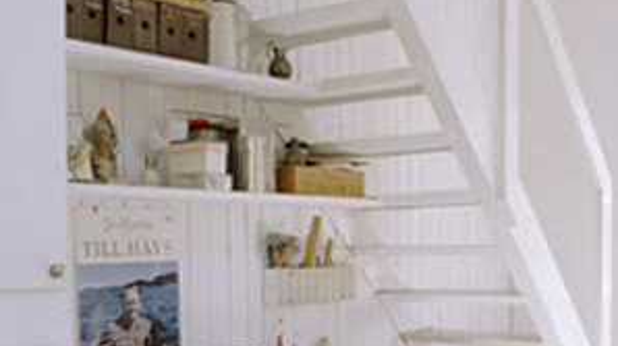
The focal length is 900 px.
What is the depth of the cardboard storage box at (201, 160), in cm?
252.3
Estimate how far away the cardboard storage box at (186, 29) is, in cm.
243.6
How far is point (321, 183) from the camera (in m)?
2.961
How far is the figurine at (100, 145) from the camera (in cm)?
243.2
